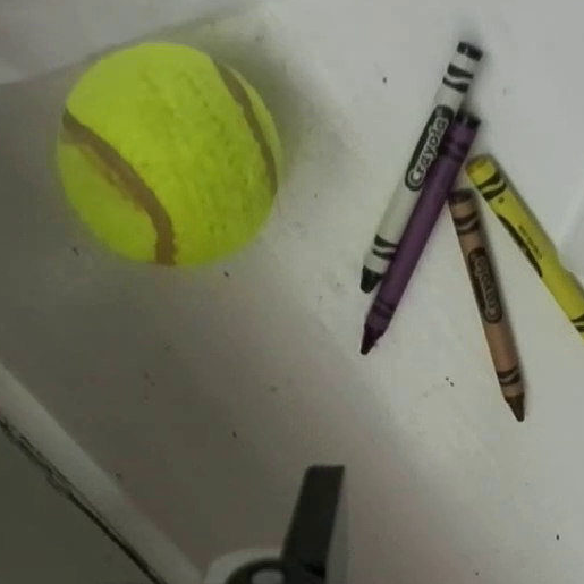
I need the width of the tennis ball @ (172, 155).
roughly 0.058 m

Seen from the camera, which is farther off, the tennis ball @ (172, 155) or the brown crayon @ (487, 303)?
the brown crayon

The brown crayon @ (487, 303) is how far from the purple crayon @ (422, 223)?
roughly 0.036 m

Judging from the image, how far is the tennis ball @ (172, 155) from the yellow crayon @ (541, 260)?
roughly 0.127 m

